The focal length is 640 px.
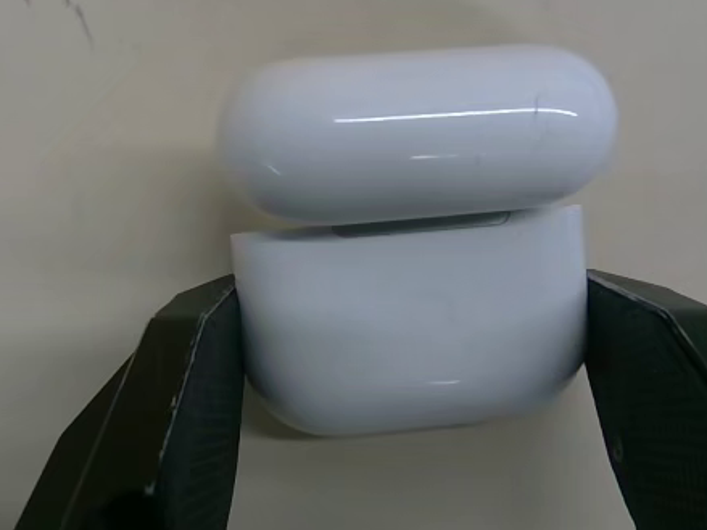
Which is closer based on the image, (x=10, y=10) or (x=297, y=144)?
(x=297, y=144)

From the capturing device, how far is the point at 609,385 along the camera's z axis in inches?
3.34

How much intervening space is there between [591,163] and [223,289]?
5.0cm

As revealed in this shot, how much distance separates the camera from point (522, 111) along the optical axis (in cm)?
7.5

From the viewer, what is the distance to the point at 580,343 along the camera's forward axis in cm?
8.8

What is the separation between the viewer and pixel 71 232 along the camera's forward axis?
0.325ft

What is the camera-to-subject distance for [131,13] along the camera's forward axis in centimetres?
10.4

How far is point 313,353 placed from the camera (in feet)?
0.269

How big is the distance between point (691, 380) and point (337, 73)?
0.173ft

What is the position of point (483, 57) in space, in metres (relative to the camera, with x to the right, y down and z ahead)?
(0.016, -0.026, 0.079)

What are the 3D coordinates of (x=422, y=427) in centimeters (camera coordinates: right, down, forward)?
(0.9, 2.2, 8.5)

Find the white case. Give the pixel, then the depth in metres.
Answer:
[413, 342], 0.082 metres

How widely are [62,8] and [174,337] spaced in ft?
0.221

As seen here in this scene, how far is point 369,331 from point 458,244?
16mm

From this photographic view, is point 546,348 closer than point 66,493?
No

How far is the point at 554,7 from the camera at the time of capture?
0.105 m

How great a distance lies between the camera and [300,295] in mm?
82
